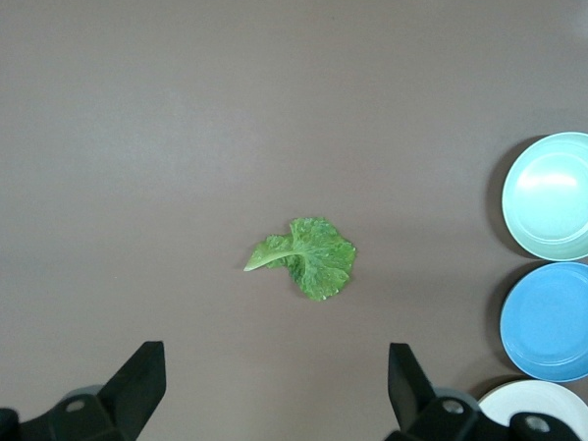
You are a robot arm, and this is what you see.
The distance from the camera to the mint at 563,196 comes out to 59 cm.
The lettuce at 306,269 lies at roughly 59 cm from the camera.
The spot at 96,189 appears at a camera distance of 61 cm.
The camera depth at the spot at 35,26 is 58 cm.
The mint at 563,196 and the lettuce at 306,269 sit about 42 cm from each other.
